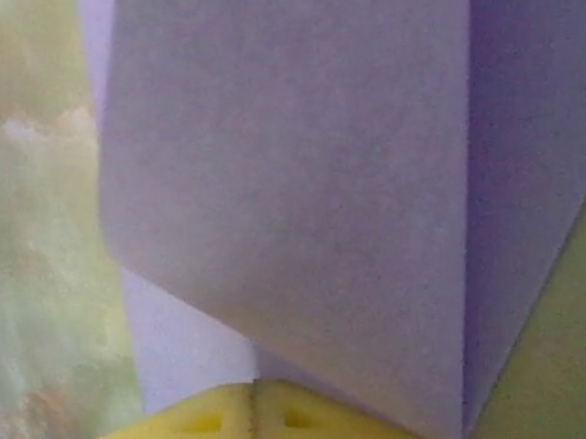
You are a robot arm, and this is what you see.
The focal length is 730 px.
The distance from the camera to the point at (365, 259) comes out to 7.1 centimeters.
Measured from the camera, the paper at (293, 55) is 6.4 centimeters away.
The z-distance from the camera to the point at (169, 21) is 6.8 centimeters.
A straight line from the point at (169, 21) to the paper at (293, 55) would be 1.3 centimeters long.
